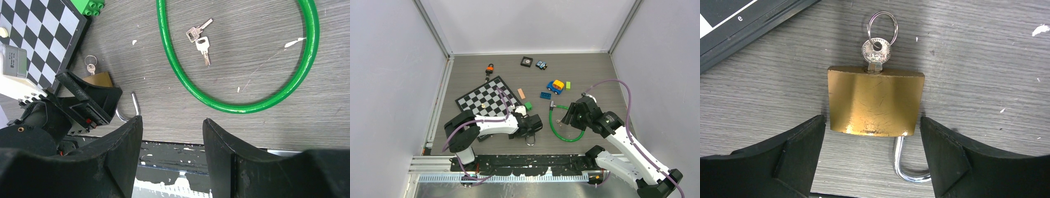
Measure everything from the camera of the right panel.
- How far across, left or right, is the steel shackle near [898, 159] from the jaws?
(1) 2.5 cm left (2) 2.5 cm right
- (2)
